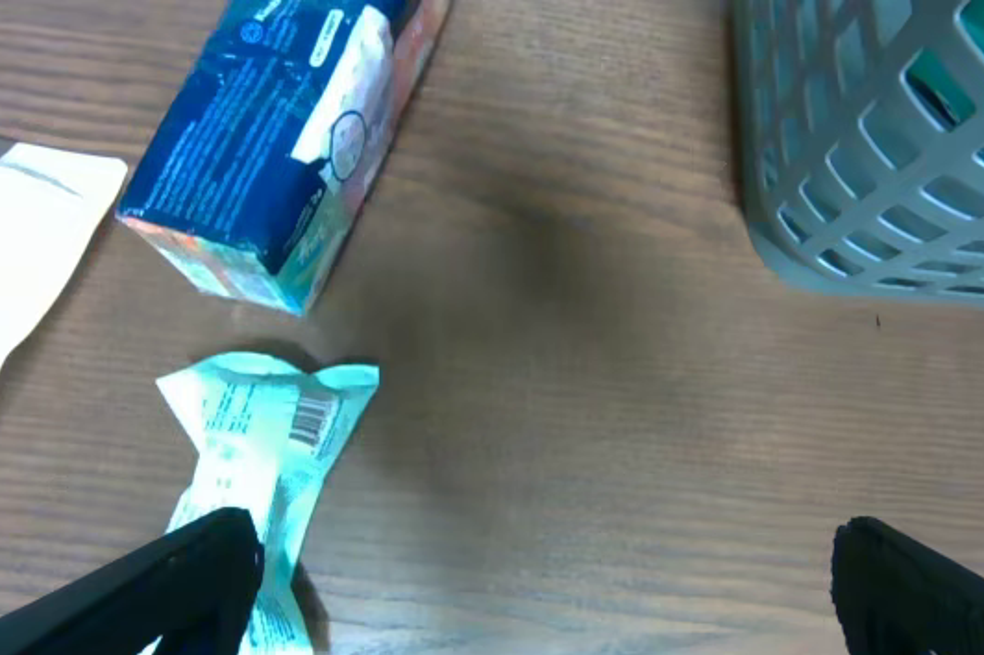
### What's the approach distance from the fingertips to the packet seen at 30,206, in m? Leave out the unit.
0.175

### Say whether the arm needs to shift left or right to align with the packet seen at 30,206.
left

